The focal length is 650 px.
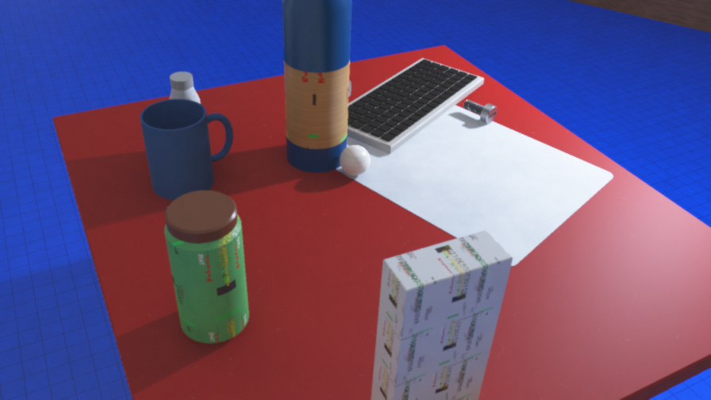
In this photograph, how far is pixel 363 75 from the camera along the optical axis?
118.1 cm

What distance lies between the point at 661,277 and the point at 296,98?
50.7 cm

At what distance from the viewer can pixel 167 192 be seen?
855mm

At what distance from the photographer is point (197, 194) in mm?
623

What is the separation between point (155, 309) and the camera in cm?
70.5

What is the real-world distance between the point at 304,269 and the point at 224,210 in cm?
18.6

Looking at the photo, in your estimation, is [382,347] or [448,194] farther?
[448,194]

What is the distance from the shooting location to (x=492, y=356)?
2.200 ft

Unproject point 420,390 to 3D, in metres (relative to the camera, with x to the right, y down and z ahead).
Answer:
(0.057, 0.165, 0.565)

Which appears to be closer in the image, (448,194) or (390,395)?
(390,395)

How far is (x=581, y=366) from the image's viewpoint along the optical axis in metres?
0.665

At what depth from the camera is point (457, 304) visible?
51.5cm

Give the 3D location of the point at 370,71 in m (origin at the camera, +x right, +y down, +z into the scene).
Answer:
(0.027, -0.238, 1.198)

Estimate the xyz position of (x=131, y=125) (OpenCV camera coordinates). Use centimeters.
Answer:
(-34.9, -11.7, 101.1)

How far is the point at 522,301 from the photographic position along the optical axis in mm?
737

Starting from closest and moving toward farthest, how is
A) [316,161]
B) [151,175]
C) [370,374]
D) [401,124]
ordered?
[370,374], [151,175], [316,161], [401,124]

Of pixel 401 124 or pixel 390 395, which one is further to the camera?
pixel 401 124

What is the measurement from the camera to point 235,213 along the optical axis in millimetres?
604

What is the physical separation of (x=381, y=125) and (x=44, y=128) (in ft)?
6.095

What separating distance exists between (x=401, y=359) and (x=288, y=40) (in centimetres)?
46.2

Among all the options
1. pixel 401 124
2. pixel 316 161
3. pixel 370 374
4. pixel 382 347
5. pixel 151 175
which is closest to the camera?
pixel 382 347

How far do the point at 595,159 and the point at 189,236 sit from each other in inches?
25.93

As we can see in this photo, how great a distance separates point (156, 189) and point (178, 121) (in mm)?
96
